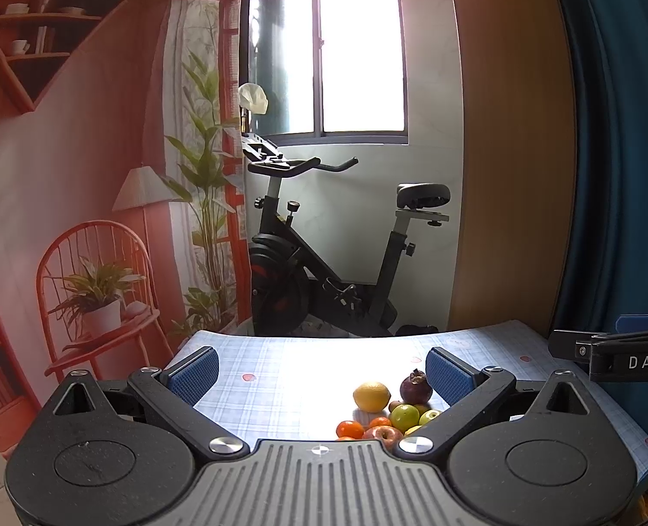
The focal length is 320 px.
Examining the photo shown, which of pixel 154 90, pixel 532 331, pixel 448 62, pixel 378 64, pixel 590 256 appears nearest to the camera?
pixel 590 256

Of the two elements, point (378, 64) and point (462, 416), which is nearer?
point (462, 416)

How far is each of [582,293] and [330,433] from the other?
2.333 feet

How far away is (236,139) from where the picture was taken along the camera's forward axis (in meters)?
1.190

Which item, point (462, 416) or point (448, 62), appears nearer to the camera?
point (462, 416)

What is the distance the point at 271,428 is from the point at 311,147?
52.51 inches

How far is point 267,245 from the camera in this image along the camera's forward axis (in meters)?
1.425

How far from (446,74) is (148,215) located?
4.451 feet

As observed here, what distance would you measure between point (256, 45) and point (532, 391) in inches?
83.62

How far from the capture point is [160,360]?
981 millimetres

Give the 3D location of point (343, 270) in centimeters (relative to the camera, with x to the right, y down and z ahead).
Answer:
(9.7, 4.0, 163.9)

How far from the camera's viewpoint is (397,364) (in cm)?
64.2

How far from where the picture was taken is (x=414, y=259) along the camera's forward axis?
59.63 inches

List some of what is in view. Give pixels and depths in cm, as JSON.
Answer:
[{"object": "mangosteen", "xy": [415, 387], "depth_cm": 49.9}, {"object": "lemon", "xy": [372, 397], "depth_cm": 49.0}]

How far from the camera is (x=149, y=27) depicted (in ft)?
2.335

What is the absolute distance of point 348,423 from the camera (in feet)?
1.468

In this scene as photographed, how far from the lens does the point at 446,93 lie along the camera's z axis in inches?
49.09

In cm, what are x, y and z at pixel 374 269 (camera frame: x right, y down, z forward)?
(25.0, 3.2, 158.7)
